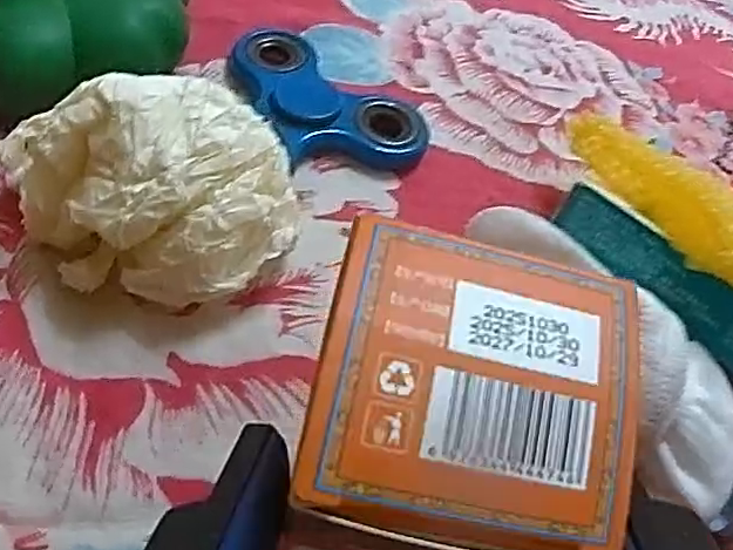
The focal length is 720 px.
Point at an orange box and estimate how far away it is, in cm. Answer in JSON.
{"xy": [469, 374], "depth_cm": 9.2}
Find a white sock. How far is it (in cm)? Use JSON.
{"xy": [693, 407], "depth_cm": 15.5}
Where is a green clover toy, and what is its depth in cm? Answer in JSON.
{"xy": [54, 22], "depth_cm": 17.8}
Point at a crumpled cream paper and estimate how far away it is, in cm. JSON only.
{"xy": [154, 197], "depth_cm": 14.6}
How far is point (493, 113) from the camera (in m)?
0.26
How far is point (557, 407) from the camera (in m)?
0.09
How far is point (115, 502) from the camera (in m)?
0.14
